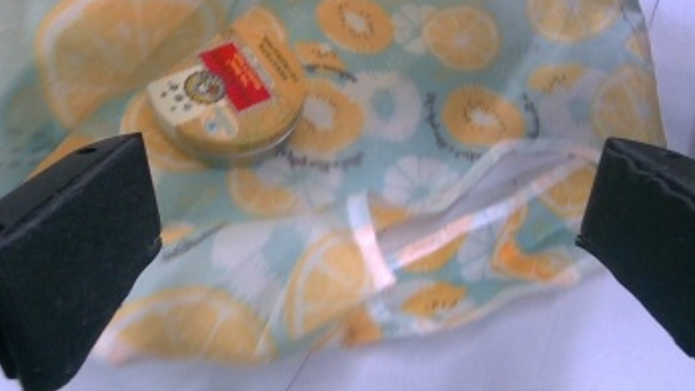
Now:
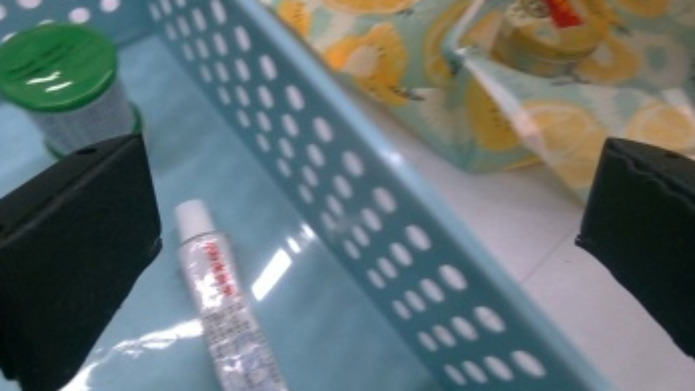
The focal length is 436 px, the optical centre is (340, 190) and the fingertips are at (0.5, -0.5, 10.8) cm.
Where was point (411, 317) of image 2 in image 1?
out of view
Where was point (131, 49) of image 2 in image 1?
out of view
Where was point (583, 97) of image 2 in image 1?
[214, 264]
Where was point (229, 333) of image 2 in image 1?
out of view
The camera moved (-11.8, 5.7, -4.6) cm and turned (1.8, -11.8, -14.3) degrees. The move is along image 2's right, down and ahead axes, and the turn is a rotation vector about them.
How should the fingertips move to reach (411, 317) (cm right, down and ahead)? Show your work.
Same point in image 1: out of view, so can't triangulate
Estimated depth ≈ 16.2 cm
Right of the camera = (x - centre x) · depth / focal length = (411 - 340) · 16.2 / 436 = 2.6 cm
Down from the camera = (y - centre y) · depth / focal length = (317 - 190) · 16.2 / 436 = 4.7 cm
Offset = (right, down, depth) - fingertips = (2.6, 4.7, 16.2) - (0.5, -0.5, 10.8) = (2.1, 5.2, 5.4) cm
Between the fingers? no
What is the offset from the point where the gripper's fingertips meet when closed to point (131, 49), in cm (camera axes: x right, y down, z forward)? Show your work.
Same point in image 1: out of view, so can't triangulate
Estimated depth ≈ 22.5 cm
Right of the camera ≈ -10.9 cm
Down from the camera ≈ -7.4 cm
Offset = (right, down, depth) - fingertips = (-10.9, -7.4, 22.5) - (0.5, -0.5, 10.8) = (-11.4, -6.9, 11.7) cm
Between the fingers? no
